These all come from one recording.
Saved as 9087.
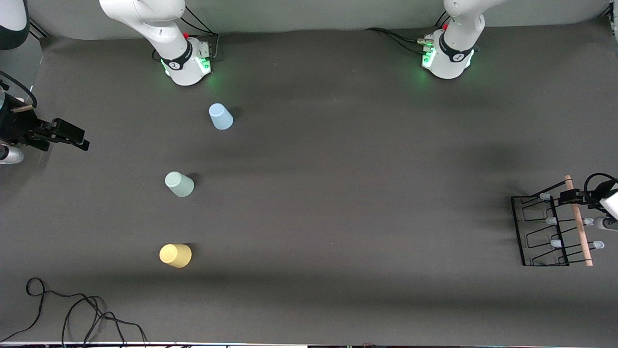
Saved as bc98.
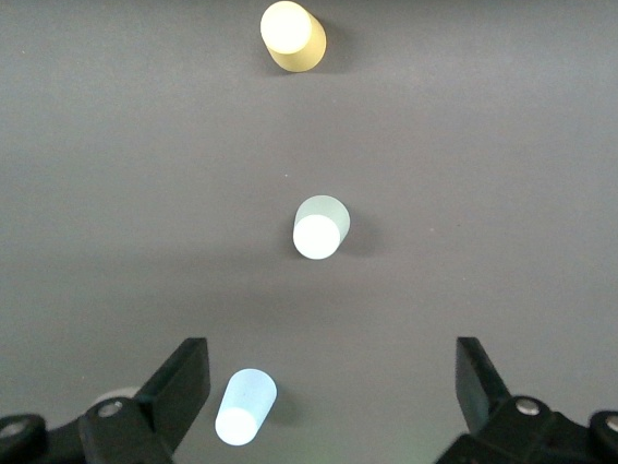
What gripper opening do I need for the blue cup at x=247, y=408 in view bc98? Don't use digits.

seven centimetres

